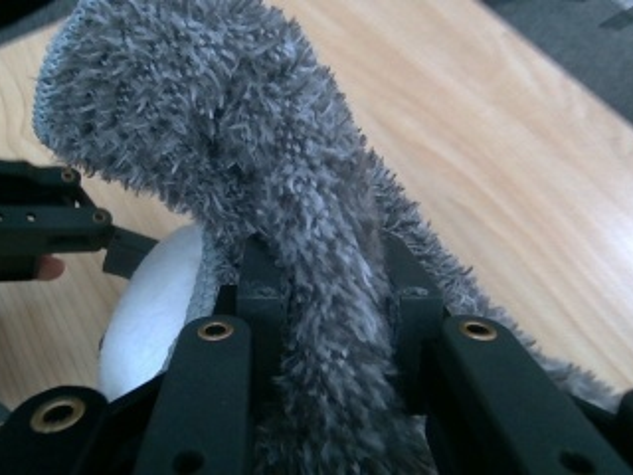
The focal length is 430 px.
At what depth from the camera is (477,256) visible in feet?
0.87

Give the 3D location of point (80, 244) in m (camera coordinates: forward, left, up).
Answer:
(0.167, 0.095, -0.003)

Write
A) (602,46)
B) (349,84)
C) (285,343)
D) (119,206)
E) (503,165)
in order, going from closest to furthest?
(285,343)
(119,206)
(503,165)
(349,84)
(602,46)

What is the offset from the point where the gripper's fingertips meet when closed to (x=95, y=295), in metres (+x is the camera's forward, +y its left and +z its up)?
(0.131, 0.130, -0.028)

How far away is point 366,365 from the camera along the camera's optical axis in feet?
0.24

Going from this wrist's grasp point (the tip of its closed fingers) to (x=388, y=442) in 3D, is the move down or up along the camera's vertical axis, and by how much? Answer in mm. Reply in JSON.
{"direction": "down", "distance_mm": 28}

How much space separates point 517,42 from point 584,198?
0.448ft

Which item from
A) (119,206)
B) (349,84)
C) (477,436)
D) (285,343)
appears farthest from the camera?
(349,84)

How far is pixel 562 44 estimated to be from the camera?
4.029ft

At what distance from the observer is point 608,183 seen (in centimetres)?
28.9

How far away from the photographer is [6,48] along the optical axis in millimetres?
317

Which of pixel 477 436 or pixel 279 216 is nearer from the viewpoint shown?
pixel 477 436

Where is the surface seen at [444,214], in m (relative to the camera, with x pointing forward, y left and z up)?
(0.275, -0.079, 0.014)

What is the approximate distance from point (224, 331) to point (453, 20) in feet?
1.16

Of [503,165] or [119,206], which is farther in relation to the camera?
[503,165]

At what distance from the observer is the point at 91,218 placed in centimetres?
16.5

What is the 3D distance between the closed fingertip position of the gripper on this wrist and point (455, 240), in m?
0.18

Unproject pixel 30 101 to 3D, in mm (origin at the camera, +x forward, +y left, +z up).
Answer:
(297, 209, 99)

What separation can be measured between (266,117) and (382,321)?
0.04 metres

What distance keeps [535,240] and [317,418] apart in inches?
9.38

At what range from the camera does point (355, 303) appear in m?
0.08

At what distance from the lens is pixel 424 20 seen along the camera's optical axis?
344 millimetres

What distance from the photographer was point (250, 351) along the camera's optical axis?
6.6cm

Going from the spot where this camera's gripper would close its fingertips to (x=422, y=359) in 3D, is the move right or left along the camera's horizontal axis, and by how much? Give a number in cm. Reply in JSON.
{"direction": "right", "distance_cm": 1.8}

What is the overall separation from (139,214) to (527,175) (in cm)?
25.1

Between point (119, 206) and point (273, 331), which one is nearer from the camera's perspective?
point (273, 331)

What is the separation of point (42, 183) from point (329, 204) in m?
0.14
